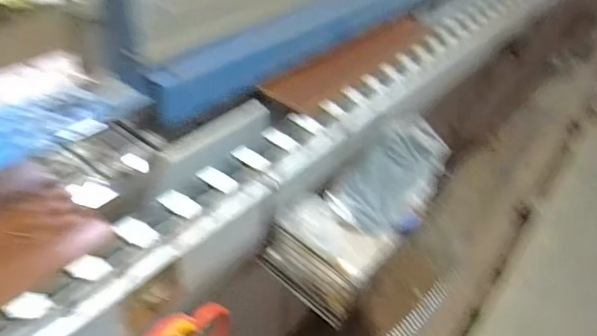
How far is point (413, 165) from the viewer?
2.112 ft

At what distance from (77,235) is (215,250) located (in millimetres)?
138

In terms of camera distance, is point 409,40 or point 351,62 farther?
point 409,40

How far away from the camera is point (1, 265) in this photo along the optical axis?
15.13 inches

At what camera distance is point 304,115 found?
0.566 metres

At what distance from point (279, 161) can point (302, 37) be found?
8.11 inches

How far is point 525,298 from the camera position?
0.621 metres

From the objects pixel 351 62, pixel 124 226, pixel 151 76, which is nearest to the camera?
pixel 124 226

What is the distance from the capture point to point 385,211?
616 mm

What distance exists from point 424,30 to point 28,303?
745 mm

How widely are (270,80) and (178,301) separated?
0.315 meters

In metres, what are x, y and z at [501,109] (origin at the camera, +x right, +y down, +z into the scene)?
(1.058, -0.304, 2.373)

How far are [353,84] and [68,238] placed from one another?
1.341 ft

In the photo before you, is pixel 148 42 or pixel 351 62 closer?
pixel 148 42

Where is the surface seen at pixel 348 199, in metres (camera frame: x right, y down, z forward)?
(0.068, 0.042, 0.624)

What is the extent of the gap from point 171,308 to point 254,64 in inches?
12.28

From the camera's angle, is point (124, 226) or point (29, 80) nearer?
point (124, 226)

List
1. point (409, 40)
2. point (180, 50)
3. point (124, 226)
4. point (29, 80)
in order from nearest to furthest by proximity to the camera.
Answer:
1. point (124, 226)
2. point (180, 50)
3. point (29, 80)
4. point (409, 40)

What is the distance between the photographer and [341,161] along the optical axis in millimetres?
639

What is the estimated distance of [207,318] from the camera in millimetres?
490

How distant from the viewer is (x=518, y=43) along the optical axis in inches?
62.76

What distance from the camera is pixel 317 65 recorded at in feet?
2.243

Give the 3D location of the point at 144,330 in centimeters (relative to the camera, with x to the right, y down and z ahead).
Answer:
(-15.1, 15.9, 45.0)
